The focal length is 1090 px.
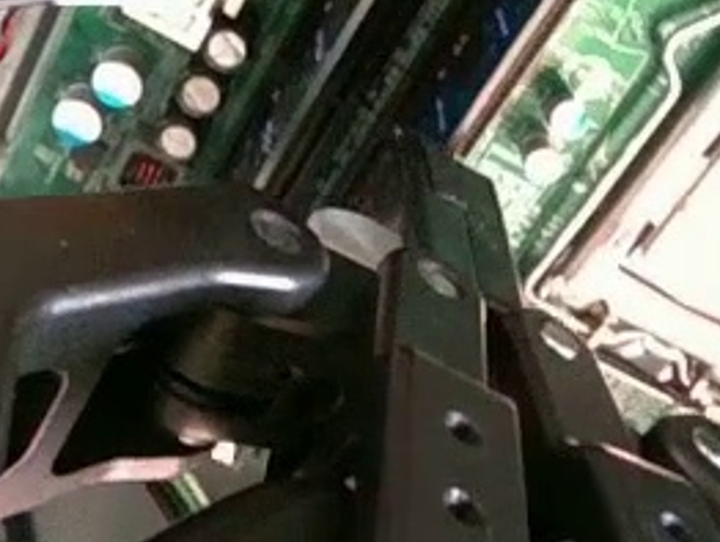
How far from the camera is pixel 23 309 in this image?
88 millimetres

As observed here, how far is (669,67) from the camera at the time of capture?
0.175 m

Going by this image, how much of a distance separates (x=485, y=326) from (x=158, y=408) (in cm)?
4.0

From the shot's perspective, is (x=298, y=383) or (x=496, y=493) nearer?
(x=496, y=493)

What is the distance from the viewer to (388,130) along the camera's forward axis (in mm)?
174

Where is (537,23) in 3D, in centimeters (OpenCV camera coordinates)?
(2.6, -3.6, 16.0)

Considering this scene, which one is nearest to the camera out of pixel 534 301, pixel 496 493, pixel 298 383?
pixel 496 493

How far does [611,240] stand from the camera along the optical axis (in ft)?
0.625

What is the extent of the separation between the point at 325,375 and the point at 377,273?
0.71 inches

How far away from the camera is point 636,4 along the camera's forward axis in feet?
0.567

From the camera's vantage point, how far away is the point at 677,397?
0.209m

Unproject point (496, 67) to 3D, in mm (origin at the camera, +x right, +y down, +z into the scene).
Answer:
(20, -30, 163)

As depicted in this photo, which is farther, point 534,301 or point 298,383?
point 534,301

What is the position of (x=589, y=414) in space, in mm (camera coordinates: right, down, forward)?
(25, 15, 117)

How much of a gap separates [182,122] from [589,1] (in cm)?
6.7

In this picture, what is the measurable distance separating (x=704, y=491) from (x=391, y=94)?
0.272 feet

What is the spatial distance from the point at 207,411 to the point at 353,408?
0.057ft

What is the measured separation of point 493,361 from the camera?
12.6 cm

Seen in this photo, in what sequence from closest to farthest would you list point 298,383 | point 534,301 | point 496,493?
point 496,493
point 298,383
point 534,301

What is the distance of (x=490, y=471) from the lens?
92mm

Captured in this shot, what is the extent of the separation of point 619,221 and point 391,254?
2.87 inches

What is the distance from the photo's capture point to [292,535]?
8.5cm
